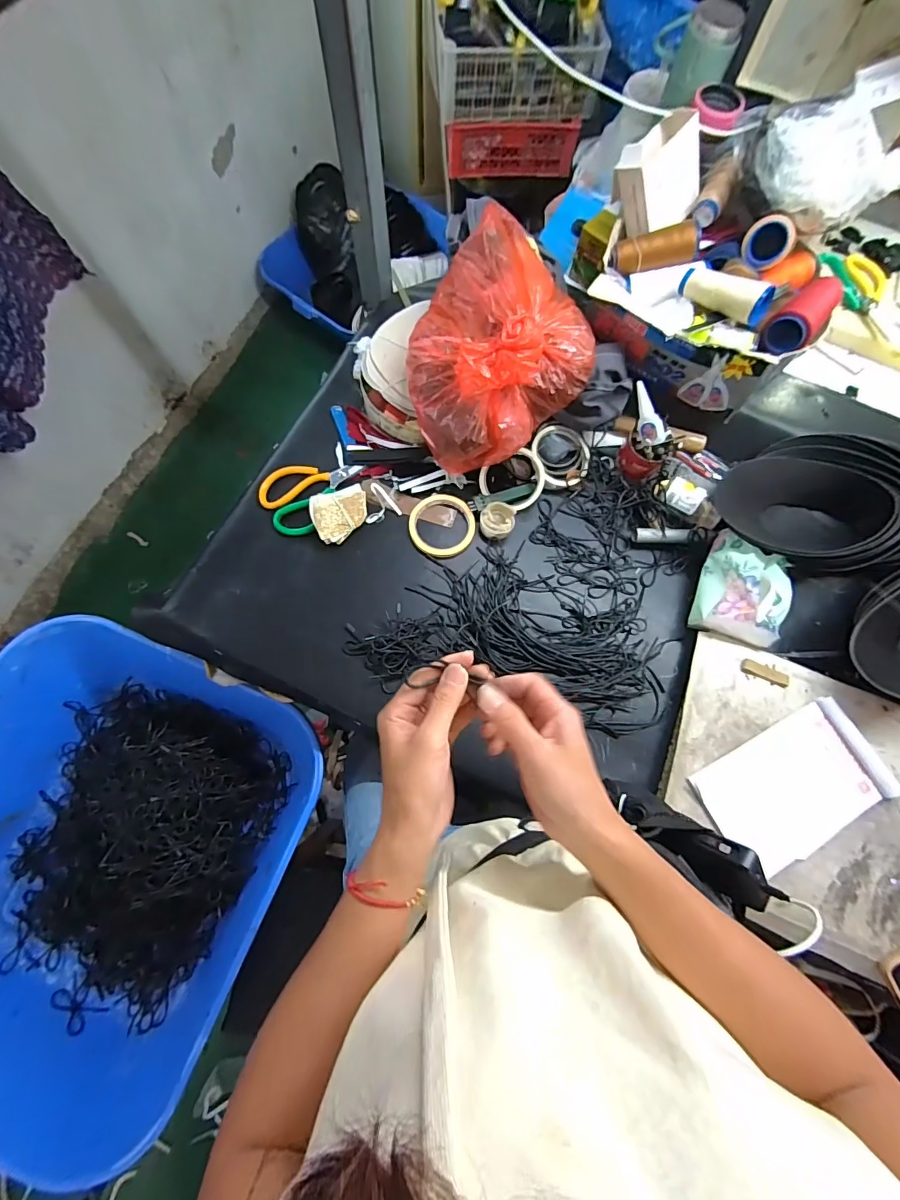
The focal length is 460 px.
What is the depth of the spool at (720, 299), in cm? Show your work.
Edges: (682, 280), (770, 309)
True size ≈ 11.3 cm
Apparent size = √((770 - 682)² + (309 - 280)²) = 93 px
Distance = focal length · true size / apparent size = 460 · 11.3 / 93 = 55.9 cm
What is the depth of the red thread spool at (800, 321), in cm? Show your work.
Edges: (759, 349), (841, 283)
True size ≈ 13.1 cm
Apparent size = √((841 - 759)² + (349 - 283)²) = 105 px
Distance = focal length · true size / apparent size = 460 · 13.1 / 105 = 57.4 cm
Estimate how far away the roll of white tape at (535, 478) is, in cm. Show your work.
Edges: (478, 480), (546, 480)
True size ≈ 9.7 cm
Apparent size = 546 - 478 = 68 px
Distance = focal length · true size / apparent size = 460 · 9.7 / 68 = 65.6 cm
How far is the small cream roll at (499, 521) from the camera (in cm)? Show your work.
Edges: (497, 501), (497, 541)
True size ≈ 5.7 cm
Apparent size = 541 - 501 = 40 px
Distance = focal length · true size / apparent size = 460 · 5.7 / 40 = 65.5 cm
